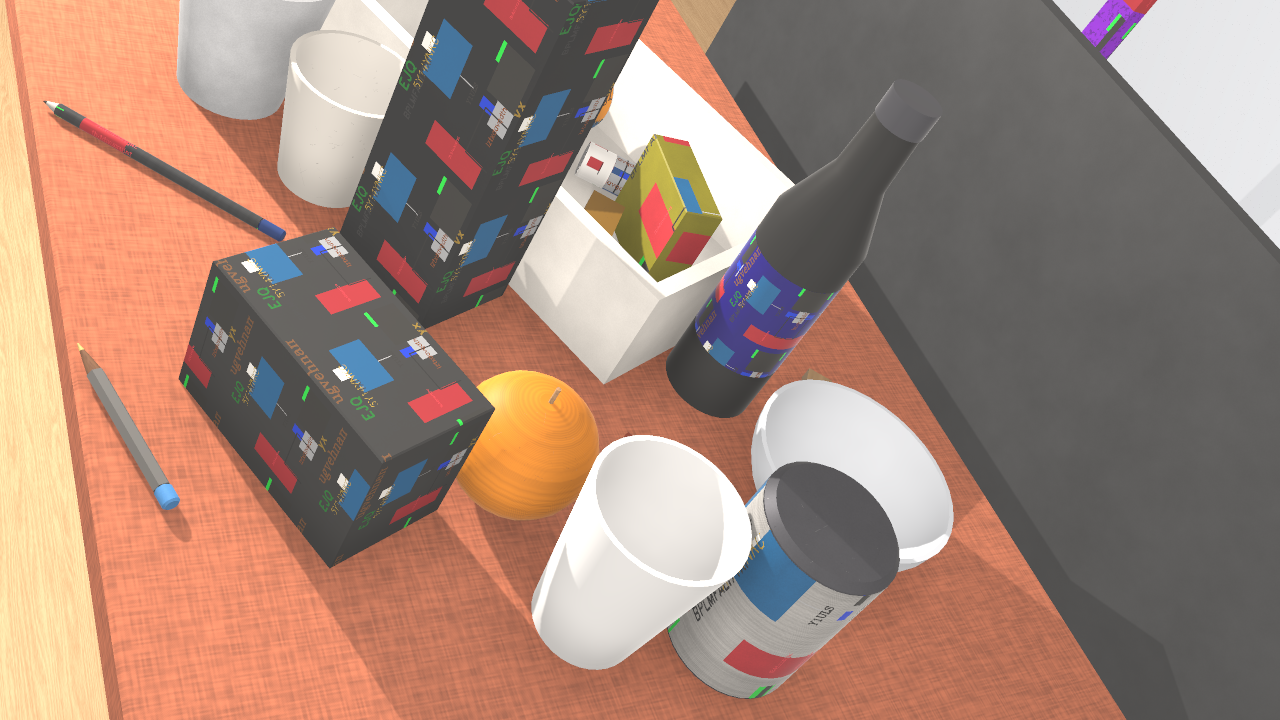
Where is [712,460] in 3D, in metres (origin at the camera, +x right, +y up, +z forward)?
(0.043, -0.060, 0.706)

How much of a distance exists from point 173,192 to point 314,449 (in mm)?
223

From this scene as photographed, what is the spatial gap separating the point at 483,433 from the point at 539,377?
43mm

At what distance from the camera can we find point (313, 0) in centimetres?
66.4

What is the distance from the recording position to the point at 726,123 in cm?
82.9

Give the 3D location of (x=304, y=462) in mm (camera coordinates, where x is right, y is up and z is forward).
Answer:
(-150, -46, 526)

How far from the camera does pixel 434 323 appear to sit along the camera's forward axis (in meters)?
0.674

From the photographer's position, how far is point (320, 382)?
50.2 cm

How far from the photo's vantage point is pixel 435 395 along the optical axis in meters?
0.526

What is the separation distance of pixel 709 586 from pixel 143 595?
0.238m

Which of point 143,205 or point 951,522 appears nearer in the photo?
point 143,205

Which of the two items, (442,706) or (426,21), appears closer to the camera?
(442,706)

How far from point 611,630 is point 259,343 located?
7.98 inches

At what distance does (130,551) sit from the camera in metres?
0.505

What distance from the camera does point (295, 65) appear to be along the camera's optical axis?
646 mm

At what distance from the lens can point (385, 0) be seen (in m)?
0.775

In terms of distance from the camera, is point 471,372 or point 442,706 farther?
point 471,372
